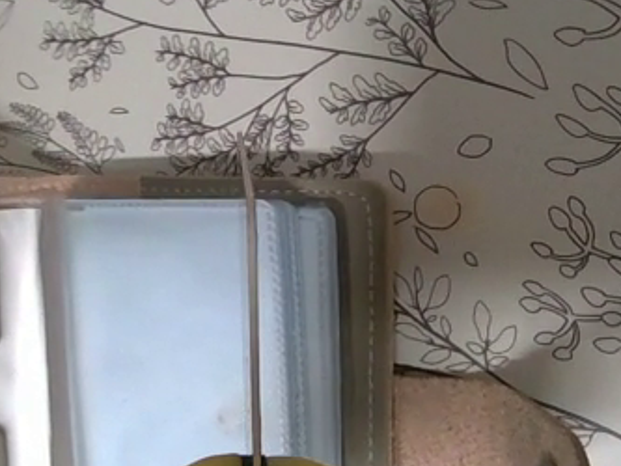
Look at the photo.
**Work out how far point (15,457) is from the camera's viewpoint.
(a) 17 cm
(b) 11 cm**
(a) 17 cm

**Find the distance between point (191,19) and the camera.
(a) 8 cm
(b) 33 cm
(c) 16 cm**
(c) 16 cm

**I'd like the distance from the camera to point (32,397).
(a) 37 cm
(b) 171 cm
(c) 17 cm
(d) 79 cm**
(c) 17 cm

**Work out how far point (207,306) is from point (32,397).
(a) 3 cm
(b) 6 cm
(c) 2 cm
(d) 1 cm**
(b) 6 cm

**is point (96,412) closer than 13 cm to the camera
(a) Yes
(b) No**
(b) No

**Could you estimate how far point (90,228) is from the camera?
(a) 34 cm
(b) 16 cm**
(b) 16 cm

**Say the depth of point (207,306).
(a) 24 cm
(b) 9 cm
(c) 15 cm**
(c) 15 cm

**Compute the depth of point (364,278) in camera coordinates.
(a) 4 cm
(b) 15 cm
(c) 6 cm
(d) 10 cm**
(b) 15 cm

